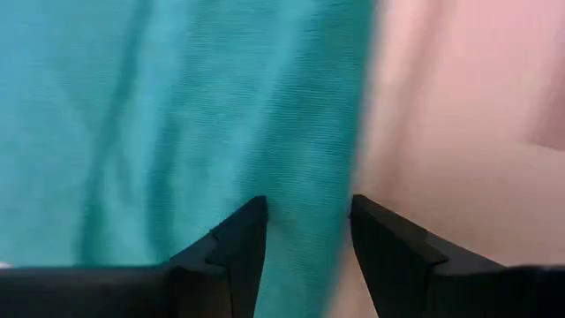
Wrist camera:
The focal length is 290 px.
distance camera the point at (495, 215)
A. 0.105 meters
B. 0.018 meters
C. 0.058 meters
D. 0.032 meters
A.
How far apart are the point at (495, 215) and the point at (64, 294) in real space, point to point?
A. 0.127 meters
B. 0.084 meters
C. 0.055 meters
A.
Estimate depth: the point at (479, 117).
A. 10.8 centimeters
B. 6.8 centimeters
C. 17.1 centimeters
A.
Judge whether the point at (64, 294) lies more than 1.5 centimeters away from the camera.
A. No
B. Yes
B.
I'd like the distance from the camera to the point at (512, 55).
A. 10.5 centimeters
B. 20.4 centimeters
A.
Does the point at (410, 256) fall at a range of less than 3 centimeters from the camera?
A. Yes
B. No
B.
